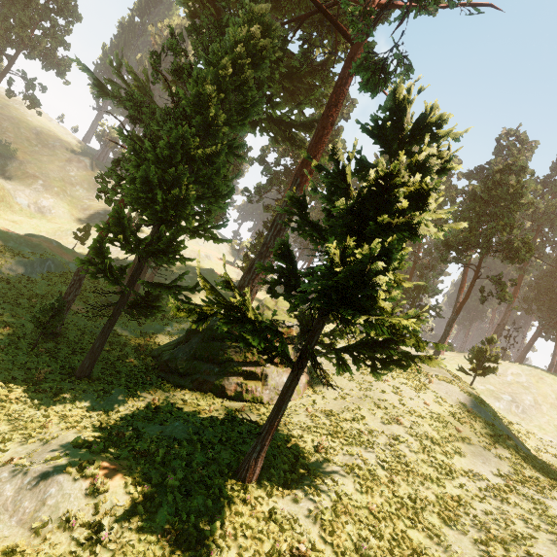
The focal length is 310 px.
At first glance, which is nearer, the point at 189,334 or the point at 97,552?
the point at 97,552

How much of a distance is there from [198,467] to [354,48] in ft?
87.3

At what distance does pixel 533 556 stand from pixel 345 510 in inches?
263

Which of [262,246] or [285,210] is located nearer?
[285,210]

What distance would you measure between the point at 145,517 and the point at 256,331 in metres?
6.34

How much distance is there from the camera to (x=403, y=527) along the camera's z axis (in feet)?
38.1

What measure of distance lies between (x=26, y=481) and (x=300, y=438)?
10530 millimetres

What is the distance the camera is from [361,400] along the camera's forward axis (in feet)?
64.6

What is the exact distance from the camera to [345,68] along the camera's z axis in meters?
21.9

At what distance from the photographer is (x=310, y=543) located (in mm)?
9746

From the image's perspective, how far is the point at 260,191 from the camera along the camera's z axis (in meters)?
43.8

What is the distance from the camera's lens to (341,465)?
13503 millimetres

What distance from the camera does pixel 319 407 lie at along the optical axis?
1841 centimetres

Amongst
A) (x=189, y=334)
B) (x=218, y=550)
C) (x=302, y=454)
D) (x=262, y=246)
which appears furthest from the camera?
(x=262, y=246)

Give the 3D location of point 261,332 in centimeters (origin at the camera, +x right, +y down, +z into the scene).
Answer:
(-57, 181, 1028)

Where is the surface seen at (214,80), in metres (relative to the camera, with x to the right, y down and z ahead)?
(-3.70, -11.47, 18.39)

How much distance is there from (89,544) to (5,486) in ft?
11.2

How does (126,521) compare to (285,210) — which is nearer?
(126,521)

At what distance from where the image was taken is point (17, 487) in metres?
9.32

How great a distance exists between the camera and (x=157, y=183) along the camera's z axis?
15.9 metres

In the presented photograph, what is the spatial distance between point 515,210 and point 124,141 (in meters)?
34.8

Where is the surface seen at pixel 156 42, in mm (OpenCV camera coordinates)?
(-29473, -57319, 77594)

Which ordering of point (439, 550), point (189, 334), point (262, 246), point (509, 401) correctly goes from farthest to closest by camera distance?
1. point (509, 401)
2. point (262, 246)
3. point (189, 334)
4. point (439, 550)
